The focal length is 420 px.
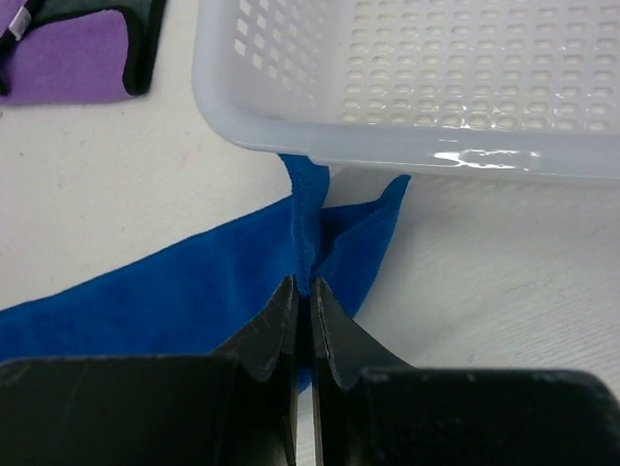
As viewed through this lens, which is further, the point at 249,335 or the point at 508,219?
the point at 508,219

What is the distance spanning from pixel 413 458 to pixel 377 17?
0.950 feet

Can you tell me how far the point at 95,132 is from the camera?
33.3cm

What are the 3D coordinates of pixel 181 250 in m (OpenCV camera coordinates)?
(-0.092, 0.013, 0.294)

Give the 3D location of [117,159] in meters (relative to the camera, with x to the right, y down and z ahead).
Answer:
(-0.152, -0.058, 0.324)

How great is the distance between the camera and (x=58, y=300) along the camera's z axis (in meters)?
0.323

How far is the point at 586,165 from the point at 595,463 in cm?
14.2

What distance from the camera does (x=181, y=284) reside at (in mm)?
291

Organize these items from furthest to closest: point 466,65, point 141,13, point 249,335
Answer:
1. point 141,13
2. point 466,65
3. point 249,335

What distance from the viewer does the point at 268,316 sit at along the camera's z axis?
0.105 metres

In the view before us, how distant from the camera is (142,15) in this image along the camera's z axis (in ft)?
1.057

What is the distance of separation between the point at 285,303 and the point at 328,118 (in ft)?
0.614

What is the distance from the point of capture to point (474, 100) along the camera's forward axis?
0.248 meters

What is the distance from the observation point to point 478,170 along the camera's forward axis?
0.155 meters

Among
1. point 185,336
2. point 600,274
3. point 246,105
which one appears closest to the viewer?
point 246,105

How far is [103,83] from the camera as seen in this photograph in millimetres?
322

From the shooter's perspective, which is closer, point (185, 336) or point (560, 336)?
point (560, 336)

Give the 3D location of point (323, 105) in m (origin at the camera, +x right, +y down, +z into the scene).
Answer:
(0.009, -0.084, 0.274)

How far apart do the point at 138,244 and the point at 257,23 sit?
0.607ft

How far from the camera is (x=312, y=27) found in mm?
254

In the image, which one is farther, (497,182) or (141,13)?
(141,13)

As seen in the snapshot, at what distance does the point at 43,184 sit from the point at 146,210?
0.108m

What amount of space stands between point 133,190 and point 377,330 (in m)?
0.209
